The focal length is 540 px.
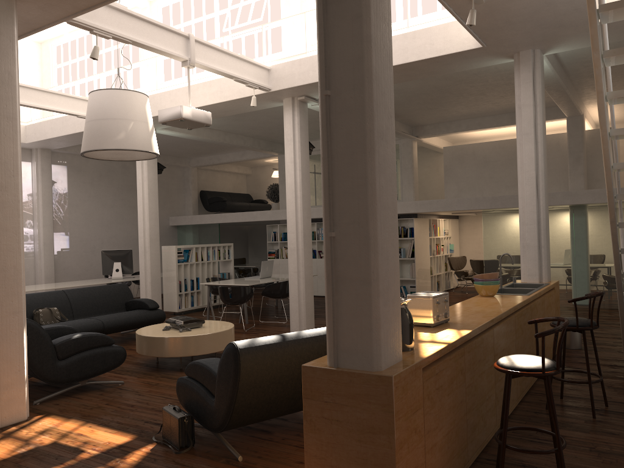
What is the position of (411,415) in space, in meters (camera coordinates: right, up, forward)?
(0.66, -1.20, 3.59)

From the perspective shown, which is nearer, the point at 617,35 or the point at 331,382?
the point at 331,382

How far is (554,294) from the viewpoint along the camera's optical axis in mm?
8726

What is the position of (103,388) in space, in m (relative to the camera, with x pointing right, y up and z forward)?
(-2.94, -2.18, 7.62)

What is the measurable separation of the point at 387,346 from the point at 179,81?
38.8 feet

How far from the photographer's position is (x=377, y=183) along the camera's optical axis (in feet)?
11.5

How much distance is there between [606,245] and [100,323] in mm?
11922

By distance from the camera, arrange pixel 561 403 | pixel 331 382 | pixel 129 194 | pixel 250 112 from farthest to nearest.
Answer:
pixel 129 194, pixel 250 112, pixel 561 403, pixel 331 382

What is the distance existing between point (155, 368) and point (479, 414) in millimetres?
5540

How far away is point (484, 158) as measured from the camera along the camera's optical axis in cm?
1614

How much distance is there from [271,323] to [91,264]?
8.54 metres

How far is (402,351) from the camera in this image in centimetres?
405

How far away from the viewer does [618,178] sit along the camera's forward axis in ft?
24.2

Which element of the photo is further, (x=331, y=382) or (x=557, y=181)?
(x=557, y=181)

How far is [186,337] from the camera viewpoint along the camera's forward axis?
8356mm

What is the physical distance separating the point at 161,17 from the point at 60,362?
10252 mm

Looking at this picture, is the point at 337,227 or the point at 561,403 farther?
the point at 561,403

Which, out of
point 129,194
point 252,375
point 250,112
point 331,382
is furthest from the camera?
point 129,194

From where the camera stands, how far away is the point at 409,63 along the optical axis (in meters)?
9.30

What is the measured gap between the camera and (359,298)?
11.6 feet

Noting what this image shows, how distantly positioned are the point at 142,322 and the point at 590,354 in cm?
829

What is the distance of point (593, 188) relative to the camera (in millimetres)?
14610

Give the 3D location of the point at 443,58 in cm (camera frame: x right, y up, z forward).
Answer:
(223, 298, 920)
